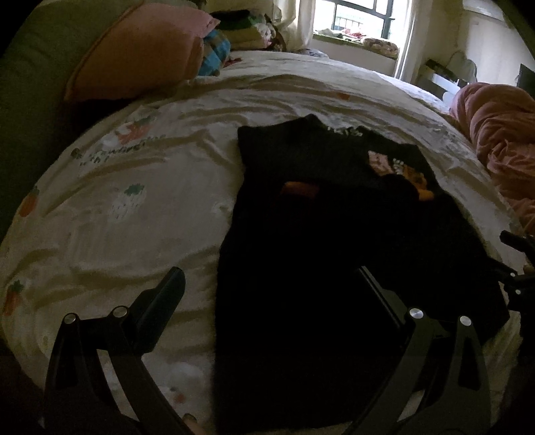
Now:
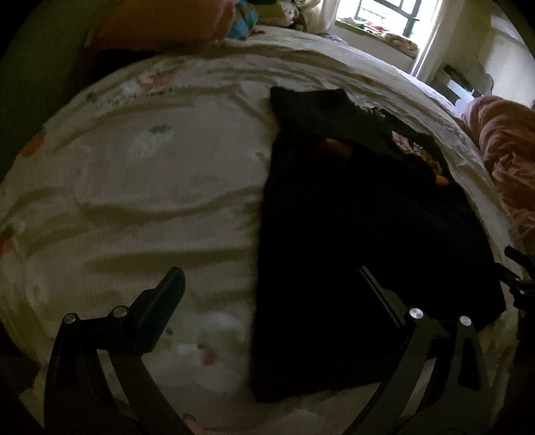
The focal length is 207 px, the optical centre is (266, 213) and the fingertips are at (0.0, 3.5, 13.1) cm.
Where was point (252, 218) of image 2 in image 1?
[212, 278]
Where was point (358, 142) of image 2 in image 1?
[326, 177]
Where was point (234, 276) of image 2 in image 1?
[197, 333]
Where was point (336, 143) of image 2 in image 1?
[300, 184]
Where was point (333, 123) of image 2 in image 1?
[300, 159]
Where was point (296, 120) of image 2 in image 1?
[262, 162]
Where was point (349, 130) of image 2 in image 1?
[318, 164]
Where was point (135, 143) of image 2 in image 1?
[113, 206]
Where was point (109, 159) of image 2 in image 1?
[92, 222]
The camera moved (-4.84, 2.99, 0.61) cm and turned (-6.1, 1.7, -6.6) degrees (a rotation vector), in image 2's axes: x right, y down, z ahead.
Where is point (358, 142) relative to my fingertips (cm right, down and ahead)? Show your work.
In image 1: (326, 177)
Lens distortion: too large to triangulate
Depth ≈ 24.1 cm
Right of the camera ≈ 12.1 cm
Down from the camera ≈ -9.4 cm
Offset = (right, down, depth) - fingertips = (12.1, -9.4, 24.1) - (0.0, 3.5, 13.1) = (12.1, -12.9, 11.0) cm
Between the fingers? no
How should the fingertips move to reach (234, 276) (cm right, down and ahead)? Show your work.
In image 1: (197, 333)
Lens distortion: too large to triangulate
Depth ≈ 14.2 cm
Right of the camera ≈ -2.3 cm
Down from the camera ≈ 4.5 cm
Offset = (right, down, depth) - fingertips = (-2.3, 4.5, 14.2) - (0.0, 3.5, 13.1) = (-2.3, 1.0, 1.1) cm
Between the fingers? maybe
